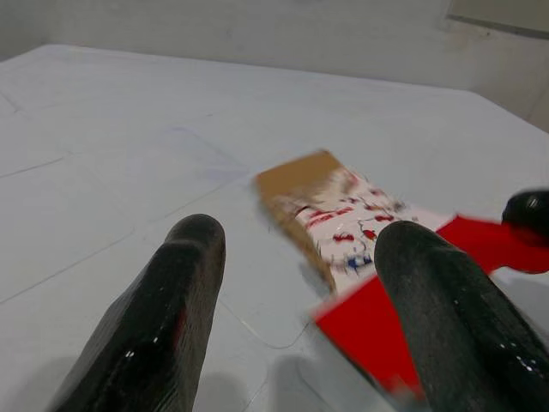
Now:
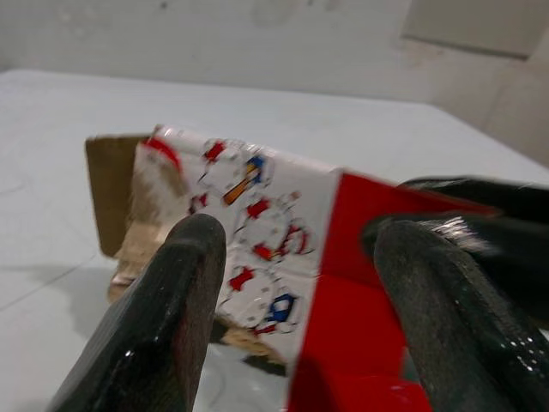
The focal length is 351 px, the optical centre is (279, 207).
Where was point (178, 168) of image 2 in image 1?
moved
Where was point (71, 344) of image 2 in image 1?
hidden
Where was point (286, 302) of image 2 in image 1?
moved
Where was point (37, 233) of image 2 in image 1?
[78, 205]
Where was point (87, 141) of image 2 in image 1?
moved
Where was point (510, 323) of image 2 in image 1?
on the gripper
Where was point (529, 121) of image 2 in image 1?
out of view
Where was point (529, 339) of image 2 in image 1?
on the gripper
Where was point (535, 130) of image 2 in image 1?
out of view
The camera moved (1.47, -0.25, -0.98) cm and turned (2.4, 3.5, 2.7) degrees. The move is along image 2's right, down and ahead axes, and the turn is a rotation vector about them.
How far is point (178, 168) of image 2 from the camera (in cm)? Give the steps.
In image 1: it moved, so can't triangulate
Depth ≈ 16.2 cm
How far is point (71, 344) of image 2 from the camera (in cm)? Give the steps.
In image 1: hidden, so can't triangulate
Depth ≈ 16.3 cm
